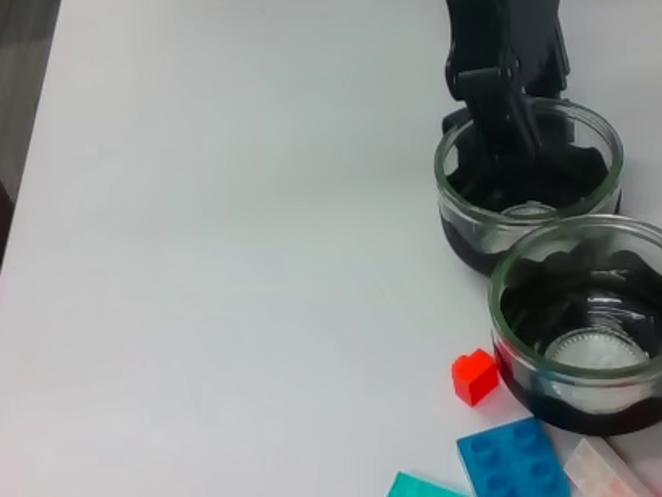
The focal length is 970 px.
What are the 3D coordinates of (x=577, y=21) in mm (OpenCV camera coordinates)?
(134, -123, 531)

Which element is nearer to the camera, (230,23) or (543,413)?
(543,413)

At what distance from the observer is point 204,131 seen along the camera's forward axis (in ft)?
1.731

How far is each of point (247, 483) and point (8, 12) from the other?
6.764ft

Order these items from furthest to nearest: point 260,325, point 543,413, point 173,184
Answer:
point 173,184, point 260,325, point 543,413

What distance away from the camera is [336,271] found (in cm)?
44.0

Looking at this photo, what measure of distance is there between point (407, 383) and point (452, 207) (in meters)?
0.073

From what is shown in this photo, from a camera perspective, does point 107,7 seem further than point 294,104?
Yes

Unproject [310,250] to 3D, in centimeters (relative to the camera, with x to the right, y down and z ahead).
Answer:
(-0.9, 0.1, 45.2)

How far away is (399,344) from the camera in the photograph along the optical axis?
1.328 ft

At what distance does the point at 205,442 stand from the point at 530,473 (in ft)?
0.419

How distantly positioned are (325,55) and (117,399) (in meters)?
0.239

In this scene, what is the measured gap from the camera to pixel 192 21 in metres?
0.604

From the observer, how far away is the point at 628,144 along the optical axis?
0.459 m

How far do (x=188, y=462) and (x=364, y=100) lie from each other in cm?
22.3

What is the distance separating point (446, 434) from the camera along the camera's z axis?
371 millimetres

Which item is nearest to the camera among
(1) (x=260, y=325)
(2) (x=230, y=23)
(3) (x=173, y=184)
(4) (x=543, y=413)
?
(4) (x=543, y=413)

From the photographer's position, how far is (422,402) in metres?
0.383

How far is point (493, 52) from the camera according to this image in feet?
1.234

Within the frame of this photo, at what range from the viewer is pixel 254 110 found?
1.744 ft

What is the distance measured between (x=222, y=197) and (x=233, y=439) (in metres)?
0.143

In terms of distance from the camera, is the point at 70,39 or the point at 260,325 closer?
the point at 260,325

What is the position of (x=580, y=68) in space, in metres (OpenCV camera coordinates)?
(0.129, -0.093, 0.503)
